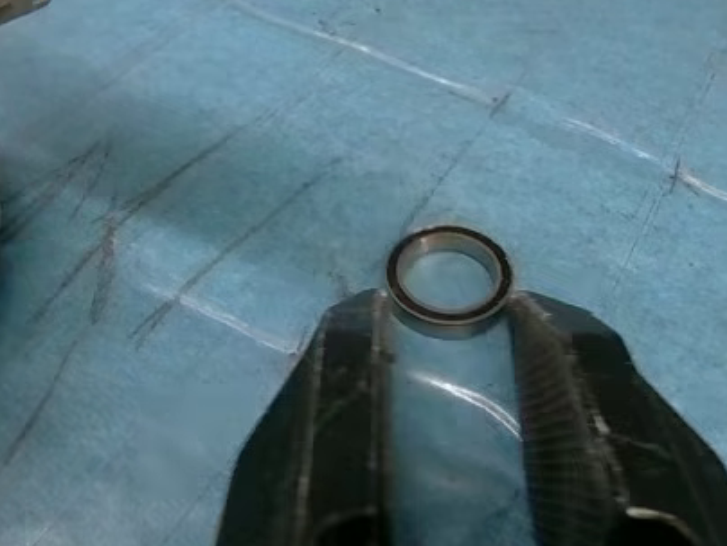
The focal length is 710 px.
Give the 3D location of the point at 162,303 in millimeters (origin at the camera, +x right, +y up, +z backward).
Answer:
(-32, -5, -112)

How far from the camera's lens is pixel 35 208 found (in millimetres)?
128

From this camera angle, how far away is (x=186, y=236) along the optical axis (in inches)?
4.78

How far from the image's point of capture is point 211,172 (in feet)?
0.433

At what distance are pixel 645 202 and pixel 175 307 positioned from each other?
8.0 centimetres

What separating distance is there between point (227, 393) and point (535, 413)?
42mm

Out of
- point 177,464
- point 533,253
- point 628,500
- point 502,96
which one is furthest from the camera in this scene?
point 502,96

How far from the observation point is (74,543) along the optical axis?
8.9 centimetres

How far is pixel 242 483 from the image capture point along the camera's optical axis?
0.067 m

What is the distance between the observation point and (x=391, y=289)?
11.0 cm

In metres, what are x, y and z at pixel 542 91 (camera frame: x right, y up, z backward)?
(0.036, 0.037, -0.142)

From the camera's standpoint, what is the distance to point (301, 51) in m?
0.156

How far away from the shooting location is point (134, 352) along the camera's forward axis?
0.107m

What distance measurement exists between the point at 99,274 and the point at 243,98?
0.051m

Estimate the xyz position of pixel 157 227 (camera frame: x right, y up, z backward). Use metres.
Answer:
(-0.036, 0.008, -0.123)

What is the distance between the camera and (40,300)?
4.51 inches

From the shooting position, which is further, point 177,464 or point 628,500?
point 177,464

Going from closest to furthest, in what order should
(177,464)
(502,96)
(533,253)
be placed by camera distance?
(177,464) < (533,253) < (502,96)

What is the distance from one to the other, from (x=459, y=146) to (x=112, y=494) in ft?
0.272

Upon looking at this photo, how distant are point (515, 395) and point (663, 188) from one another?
0.050 m

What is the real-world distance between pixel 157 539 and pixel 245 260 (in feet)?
0.149

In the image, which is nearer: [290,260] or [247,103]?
[290,260]

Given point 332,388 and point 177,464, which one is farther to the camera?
point 177,464
